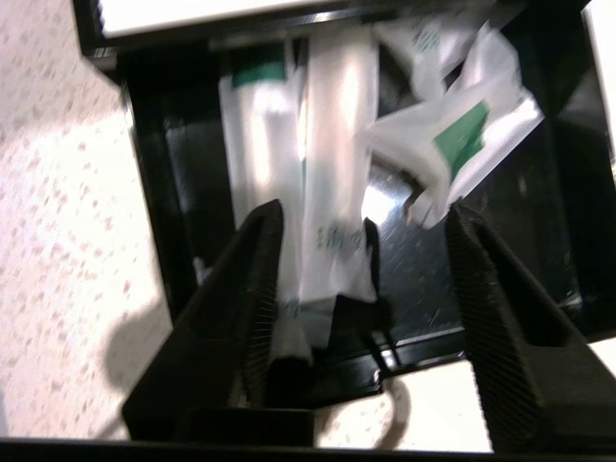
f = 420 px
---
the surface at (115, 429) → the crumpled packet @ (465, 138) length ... 22.0 centimeters
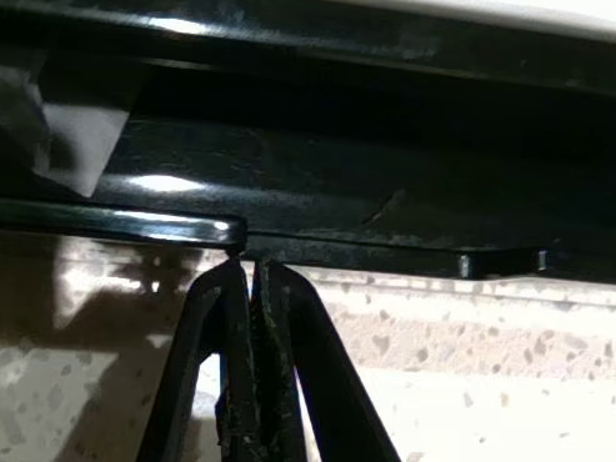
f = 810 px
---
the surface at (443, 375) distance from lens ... 18.2 centimeters
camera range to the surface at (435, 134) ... 17.1 centimeters
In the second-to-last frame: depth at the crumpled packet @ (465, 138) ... 17.9 centimeters
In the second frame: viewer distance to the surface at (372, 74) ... 11.4 centimeters
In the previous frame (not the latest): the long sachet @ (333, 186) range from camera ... 20.1 centimeters
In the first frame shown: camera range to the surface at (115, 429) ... 21.2 centimeters
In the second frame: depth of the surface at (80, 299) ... 15.8 centimeters
